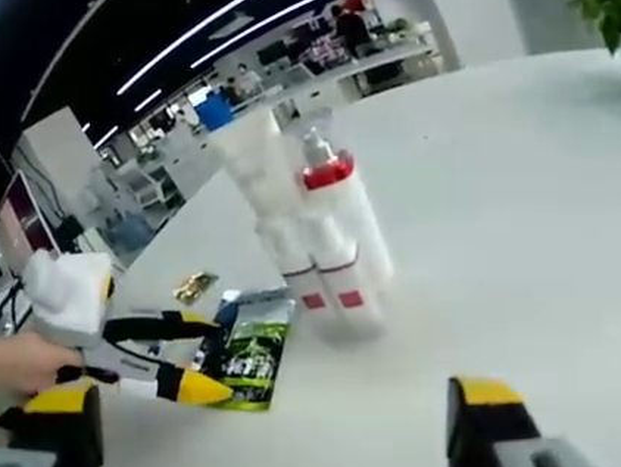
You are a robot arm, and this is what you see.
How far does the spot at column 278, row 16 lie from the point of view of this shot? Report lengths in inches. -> About 175.9 in.
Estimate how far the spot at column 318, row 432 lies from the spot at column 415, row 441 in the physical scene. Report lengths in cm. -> roughly 7.0 cm
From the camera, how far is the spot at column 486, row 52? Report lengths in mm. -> I'd say 1935 mm.
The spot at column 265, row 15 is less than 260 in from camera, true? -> yep
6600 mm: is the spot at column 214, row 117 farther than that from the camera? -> nope
